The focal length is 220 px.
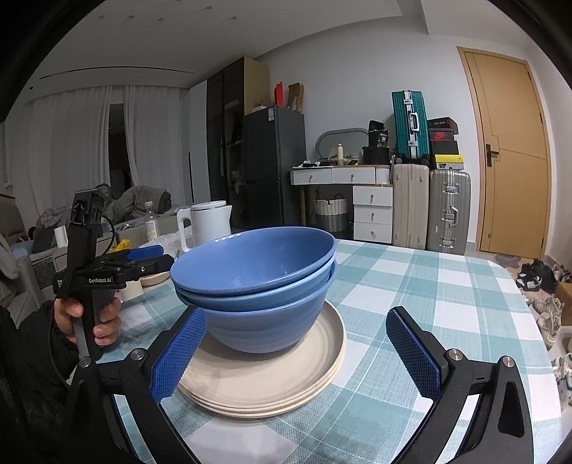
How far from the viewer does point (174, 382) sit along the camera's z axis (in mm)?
69

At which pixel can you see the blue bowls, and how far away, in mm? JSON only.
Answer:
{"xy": [257, 286], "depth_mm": 158}

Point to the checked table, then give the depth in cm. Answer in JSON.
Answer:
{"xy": [446, 286], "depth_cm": 37.3}

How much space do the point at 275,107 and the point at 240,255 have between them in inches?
93.71

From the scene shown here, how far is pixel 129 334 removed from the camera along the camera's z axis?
272mm

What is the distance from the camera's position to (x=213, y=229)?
2.613 ft

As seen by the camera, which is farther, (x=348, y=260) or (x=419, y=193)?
(x=419, y=193)

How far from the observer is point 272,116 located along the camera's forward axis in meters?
2.15

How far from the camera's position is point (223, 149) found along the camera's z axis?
2.86 meters

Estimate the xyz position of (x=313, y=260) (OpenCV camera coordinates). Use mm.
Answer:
(21, 19, 270)

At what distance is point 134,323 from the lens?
0.30m

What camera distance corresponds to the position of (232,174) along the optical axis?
290.5cm

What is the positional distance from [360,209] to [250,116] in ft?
5.67

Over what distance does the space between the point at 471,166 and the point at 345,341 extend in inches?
97.70

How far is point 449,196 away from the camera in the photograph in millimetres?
1464

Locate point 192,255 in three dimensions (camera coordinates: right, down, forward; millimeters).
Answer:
(-133, 12, 259)

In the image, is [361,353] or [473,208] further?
[473,208]

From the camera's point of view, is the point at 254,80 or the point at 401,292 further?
the point at 254,80

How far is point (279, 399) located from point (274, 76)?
3.58m
